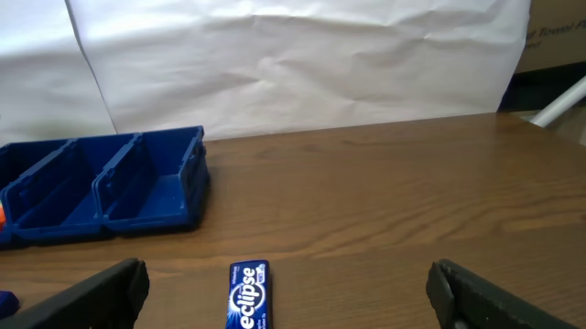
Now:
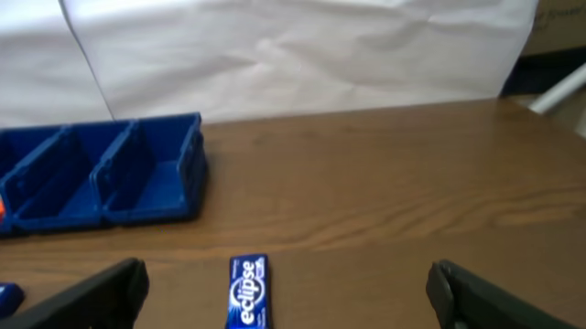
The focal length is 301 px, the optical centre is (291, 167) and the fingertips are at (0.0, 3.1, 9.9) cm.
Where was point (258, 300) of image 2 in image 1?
[259, 306]
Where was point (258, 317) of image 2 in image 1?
[258, 323]
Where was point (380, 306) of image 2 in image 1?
[383, 312]
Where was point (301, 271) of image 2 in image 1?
[303, 278]
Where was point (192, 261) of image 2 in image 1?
[192, 270]
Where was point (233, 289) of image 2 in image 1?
[233, 294]
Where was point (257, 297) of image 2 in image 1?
[258, 302]
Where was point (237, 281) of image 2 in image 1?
[237, 286]
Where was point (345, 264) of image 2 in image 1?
[348, 271]
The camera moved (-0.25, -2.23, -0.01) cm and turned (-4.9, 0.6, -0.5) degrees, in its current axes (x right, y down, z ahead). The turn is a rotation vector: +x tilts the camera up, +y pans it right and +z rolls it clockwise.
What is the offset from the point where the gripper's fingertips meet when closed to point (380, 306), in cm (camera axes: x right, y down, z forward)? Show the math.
In image 1: (383, 312)
Lens distortion: small
Without the rotation = (383, 312) rotated by (4.9, -0.6, 0.5) degrees = (375, 282)
Disparity in y = 282 - 306 = -24 px
Pixels from centre = 282 - 167 = 115 px
Depth = (focal length * move down - pixels from centre * move ahead) / disparity = (301 * (-2.23) - 115 * (-0.01)) / (-24) = (-671.23 - (-1.15)) / (-24) = -670.08 / (-24) = 27.9 cm
Right of the camera = (x - centre x) * depth / focal length = (380 - 291) * 27.9 / 301 = 8.2 cm
Down from the camera = (y - centre y) * depth / focal length = (306 - 167) * 27.9 / 301 = 12.9 cm
From the fingertips = (right, down, depth) - fingertips = (8.2, 12.9, 27.9) - (0.0, 3.1, 9.9) = (8.2, 9.8, 18.0) cm
Between the fingers? no
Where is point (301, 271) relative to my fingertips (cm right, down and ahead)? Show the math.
In image 1: (303, 278)
Lens distortion: small
Without the rotation = (303, 278) rotated by (4.9, -0.6, 0.5) degrees = (299, 250)
Disparity in y = 250 - 271 = -21 px
Pixels from centre = 250 - 167 = 83 px
Depth = (focal length * move down - pixels from centre * move ahead) / disparity = (301 * (-2.23) - 83 * (-0.01)) / (-21) = (-671.23 - (-0.83)) / (-21) = -670.4 / (-21) = 31.9 cm
Right of the camera = (x - centre x) * depth / focal length = (301 - 291) * 31.9 / 301 = 1.1 cm
Down from the camera = (y - centre y) * depth / focal length = (271 - 167) * 31.9 / 301 = 11.0 cm
From the fingertips = (right, down, depth) - fingertips = (1.1, 11.0, 31.9) - (0.0, 3.1, 9.9) = (1.1, 7.9, 22.0) cm
Between the fingers? no
